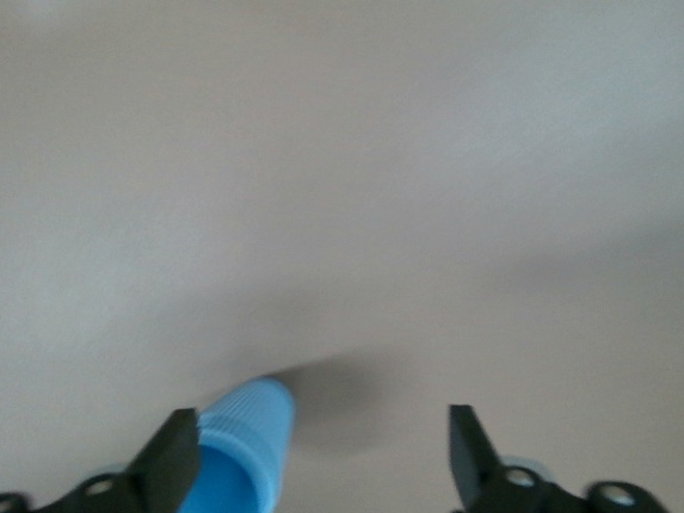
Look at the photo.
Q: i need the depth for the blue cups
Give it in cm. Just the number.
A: 26.9
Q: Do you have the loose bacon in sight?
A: no
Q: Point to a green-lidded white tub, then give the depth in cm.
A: can't see any green-lidded white tub
